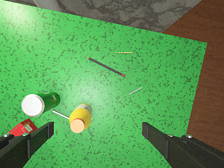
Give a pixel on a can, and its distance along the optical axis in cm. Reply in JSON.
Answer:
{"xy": [39, 103], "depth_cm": 25.3}

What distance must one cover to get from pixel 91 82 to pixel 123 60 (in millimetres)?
130

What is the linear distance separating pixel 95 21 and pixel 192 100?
0.428 meters

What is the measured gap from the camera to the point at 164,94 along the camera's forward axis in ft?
1.433

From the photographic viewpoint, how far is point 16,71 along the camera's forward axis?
0.369 meters

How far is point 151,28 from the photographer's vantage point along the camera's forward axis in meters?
0.813

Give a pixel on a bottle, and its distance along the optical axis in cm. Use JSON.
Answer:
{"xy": [80, 116], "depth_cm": 26.9}

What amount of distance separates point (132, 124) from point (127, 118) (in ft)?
0.087

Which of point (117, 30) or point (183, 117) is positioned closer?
point (117, 30)

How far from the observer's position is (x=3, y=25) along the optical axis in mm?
367

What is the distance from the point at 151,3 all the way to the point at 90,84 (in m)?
0.487

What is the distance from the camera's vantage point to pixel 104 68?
0.410 metres

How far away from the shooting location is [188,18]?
1335mm

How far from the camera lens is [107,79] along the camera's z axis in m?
0.411

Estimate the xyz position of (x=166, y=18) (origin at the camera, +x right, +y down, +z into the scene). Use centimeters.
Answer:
(27.8, -34.1, 69.7)

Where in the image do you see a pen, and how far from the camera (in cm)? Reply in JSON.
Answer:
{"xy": [106, 66], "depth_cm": 40.3}

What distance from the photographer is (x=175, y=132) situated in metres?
0.440

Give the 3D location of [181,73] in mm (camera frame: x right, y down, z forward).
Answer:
(236, -34, 446)
